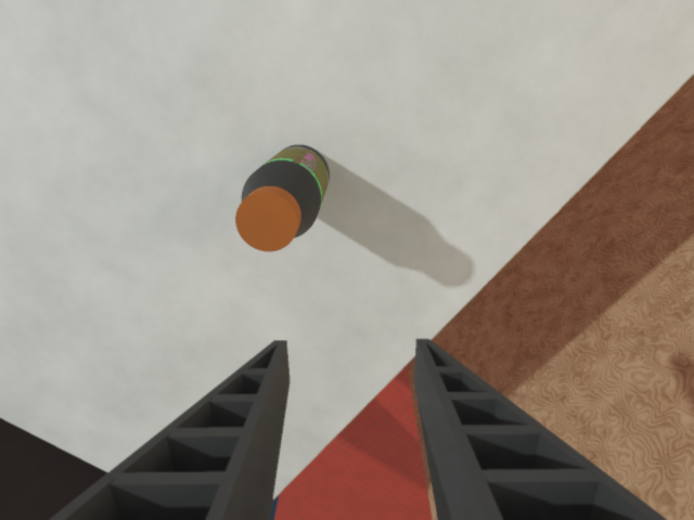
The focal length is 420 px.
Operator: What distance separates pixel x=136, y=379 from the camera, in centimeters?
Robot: Estimated at 39.4 centimeters.
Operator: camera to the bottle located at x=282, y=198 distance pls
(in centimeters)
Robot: Approximately 19.9 centimeters.
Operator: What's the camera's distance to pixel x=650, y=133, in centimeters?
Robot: 84.5 centimeters, roughly.
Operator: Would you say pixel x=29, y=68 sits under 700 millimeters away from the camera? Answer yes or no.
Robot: yes
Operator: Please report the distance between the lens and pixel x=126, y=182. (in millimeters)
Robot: Depth: 324 millimeters.
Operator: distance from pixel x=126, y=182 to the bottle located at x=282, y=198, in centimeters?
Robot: I'd say 18.9 centimeters.
